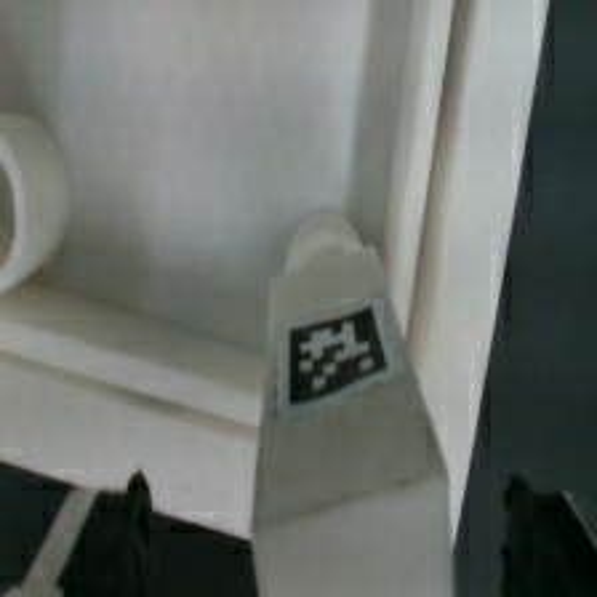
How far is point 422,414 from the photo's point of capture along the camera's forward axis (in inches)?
3.00

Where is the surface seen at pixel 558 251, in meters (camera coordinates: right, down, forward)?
(0.098, -0.009, 0.162)

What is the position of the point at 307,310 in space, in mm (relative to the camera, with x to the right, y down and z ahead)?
(1, 2, 107)

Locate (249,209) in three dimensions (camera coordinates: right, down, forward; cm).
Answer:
(-2.0, -1.8, 15.5)

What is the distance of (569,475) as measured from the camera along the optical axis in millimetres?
174

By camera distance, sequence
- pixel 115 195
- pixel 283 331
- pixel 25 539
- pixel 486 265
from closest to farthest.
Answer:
pixel 283 331 → pixel 486 265 → pixel 115 195 → pixel 25 539

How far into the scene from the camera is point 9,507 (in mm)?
174

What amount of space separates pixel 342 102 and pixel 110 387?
96 mm

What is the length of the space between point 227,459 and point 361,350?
0.066 m

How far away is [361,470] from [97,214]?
12.4cm

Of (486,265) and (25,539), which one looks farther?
(25,539)

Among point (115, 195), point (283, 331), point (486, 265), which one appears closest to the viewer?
point (283, 331)

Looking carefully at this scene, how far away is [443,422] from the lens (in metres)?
0.139

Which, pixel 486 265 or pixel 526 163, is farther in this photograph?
pixel 526 163

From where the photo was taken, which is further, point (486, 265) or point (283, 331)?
point (486, 265)

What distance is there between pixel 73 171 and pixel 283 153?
0.249 ft

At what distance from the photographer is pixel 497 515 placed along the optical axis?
0.578 feet

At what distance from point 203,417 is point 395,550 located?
85 mm

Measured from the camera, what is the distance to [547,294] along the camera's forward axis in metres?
0.164

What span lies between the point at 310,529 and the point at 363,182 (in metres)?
0.099

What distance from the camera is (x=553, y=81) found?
0.153m

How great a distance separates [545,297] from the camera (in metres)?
0.164

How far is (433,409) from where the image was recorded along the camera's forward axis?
0.139m
